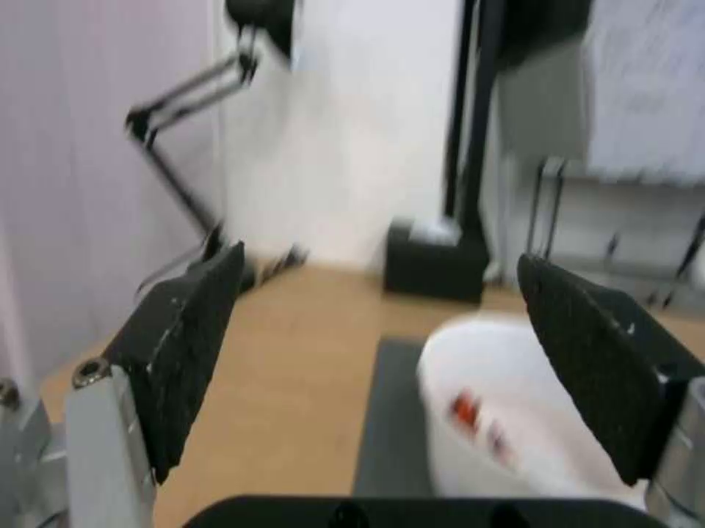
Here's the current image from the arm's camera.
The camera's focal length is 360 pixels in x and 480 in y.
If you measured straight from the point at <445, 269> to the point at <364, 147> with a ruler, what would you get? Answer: 278 millimeters.
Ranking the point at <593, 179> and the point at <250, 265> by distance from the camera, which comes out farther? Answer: The point at <593, 179>.
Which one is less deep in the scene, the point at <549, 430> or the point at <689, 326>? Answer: The point at <549, 430>.
